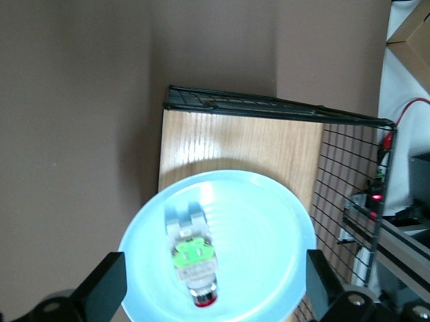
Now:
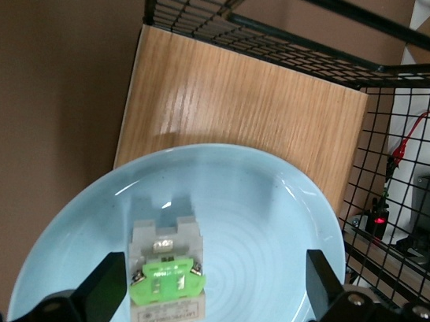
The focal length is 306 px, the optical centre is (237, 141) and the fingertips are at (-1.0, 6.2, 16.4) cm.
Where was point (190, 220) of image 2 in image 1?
[199, 216]
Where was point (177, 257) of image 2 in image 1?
[194, 238]
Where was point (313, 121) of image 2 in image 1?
[283, 143]
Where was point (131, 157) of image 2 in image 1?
[166, 182]
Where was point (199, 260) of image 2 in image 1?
[209, 238]
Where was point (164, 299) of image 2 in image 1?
[192, 262]
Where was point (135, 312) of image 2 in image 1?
[177, 272]
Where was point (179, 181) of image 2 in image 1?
[191, 195]
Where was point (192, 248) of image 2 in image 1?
[203, 232]
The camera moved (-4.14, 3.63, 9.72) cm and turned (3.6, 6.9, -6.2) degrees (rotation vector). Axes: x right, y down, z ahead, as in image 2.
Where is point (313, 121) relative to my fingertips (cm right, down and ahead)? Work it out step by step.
Match in image 1: (283, 143)
Lens distortion: small
Corrected for the turn = (283, 143) rotated by (-3.6, -6.9, 6.2) degrees = (244, 165)
Parallax in x = 244 − 313 = -69 px
Pixels from centre = 244 − 237 = 7 px
Depth = (focal length × move right − pixels from centre × move ahead) / parallax = (306 × (-4.14) − 7 × 9.72) / (-69) = (-1266.84 − 68.04) / (-69) = -1334.88 / (-69) = 19.3 cm
Right of the camera = (x − centre x) × depth / focal length = (313 − 237) × 19.3 / 306 = 4.8 cm
Down from the camera = (y − centre y) × depth / focal length = (121 − 141) × 19.3 / 306 = -1.3 cm
From the fingertips = (right, down, depth) − fingertips = (4.8, -1.3, 19.3) − (-1.0, 6.2, 16.4) = (5.8, -7.5, 2.9) cm
Would the fingertips close on that exact spot? no
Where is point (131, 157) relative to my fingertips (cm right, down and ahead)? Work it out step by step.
Match in image 1: (166, 182)
Lens distortion: small
Corrected for the turn = (166, 182) rotated by (-3.6, -6.9, 6.2) degrees = (120, 193)
Parallax in y = 193 − 157 = 36 px
Pixels from centre = 193 − 141 = 52 px
Depth = (focal length × move down − pixels from centre × move ahead) / parallax = (306 × 3.63 − 52 × 9.72) / 36 = (1110.78 − 505.44) / 36 = 605.34 / 36 = 16.8 cm
Right of the camera = (x − centre x) × depth / focal length = (131 − 237) × 16.8 / 306 = -5.8 cm
Down from the camera = (y − centre y) × depth / focal length = (157 − 141) × 16.8 / 306 = 0.9 cm
From the fingertips = (right, down, depth) − fingertips = (-5.8, 0.9, 16.8) − (-1.0, 6.2, 16.4) = (-4.8, -5.3, 0.4) cm
Would the fingertips close on that exact spot? no
